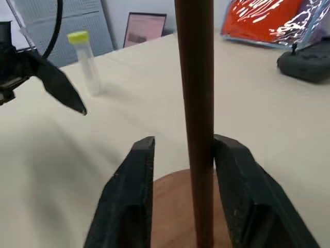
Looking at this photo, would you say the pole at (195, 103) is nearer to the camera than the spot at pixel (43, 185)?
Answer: Yes.
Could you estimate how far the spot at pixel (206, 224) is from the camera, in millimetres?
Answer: 112 mm.
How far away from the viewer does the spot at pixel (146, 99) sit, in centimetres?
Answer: 36.6 cm.
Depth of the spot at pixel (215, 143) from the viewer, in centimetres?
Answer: 9.3 cm.
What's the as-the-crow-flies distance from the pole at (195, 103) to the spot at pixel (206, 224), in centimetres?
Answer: 7.3 cm.
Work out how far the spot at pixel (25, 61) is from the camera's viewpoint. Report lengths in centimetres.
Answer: 17.5 cm.
